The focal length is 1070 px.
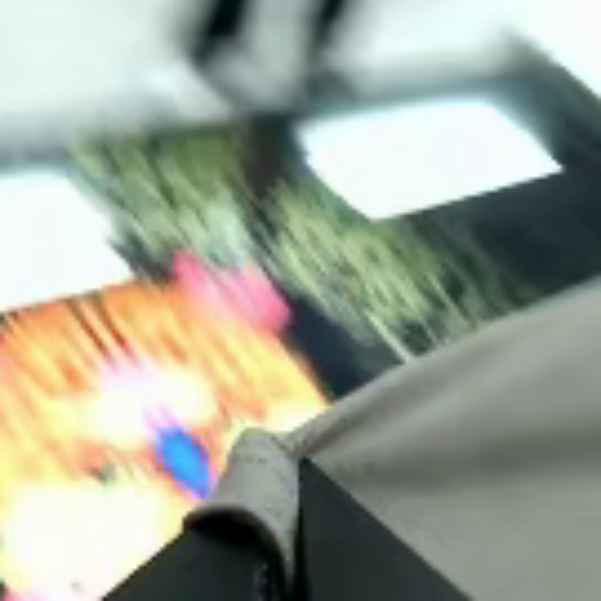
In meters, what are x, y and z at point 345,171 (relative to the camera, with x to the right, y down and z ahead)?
(0.045, -0.132, 1.097)

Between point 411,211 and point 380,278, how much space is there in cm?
10.1

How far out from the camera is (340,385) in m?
0.90

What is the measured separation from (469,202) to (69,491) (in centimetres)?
55.2

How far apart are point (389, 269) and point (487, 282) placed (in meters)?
0.10

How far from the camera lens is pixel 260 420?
0.84 meters

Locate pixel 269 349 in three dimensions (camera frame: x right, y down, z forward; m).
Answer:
(-0.026, 0.041, 0.898)

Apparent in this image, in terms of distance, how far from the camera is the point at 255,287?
94.5 centimetres

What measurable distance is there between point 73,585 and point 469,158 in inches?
26.51

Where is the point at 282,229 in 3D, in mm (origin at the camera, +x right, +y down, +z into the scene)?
(-17, -67, 1015)

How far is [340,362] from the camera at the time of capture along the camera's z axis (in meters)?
0.91

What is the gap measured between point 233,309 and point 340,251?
153 millimetres

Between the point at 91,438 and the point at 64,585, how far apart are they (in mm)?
123

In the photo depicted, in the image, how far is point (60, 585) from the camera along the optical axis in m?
0.70

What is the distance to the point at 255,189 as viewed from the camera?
1.04 meters

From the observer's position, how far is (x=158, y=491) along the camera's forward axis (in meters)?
0.78

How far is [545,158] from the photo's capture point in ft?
3.99

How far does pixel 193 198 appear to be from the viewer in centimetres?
101.3
